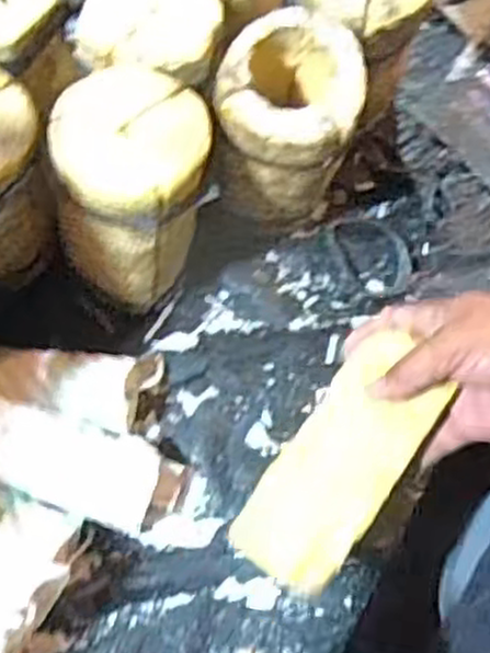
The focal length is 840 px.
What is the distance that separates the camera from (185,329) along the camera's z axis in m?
0.611

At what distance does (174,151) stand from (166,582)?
0.278 m

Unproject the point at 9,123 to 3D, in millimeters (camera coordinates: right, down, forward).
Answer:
(-137, -118, 489)

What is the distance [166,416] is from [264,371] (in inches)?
3.12

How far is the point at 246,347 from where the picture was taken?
24.06 inches

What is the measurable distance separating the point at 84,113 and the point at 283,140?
0.117m

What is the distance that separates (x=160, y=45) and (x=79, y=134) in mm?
87

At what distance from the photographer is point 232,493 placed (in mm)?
574

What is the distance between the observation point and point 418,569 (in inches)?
21.89

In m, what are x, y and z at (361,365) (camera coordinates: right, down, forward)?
(0.070, 0.024, 0.513)

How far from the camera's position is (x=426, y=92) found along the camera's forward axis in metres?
0.699

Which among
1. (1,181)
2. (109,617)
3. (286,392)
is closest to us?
(1,181)

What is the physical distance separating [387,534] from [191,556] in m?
0.133

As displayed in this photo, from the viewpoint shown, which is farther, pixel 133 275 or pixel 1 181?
pixel 133 275

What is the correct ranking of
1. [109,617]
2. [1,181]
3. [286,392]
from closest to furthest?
[1,181] → [109,617] → [286,392]

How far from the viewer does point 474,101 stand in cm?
69.2

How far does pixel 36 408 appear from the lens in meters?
0.531

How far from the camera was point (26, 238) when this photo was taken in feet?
1.844

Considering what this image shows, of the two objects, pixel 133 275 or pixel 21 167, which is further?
pixel 133 275

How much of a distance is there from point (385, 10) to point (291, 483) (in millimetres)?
297

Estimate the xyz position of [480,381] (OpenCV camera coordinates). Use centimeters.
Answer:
(12.8, 3.1, 46.4)

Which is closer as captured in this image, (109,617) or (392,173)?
(109,617)

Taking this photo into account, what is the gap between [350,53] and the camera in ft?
1.710
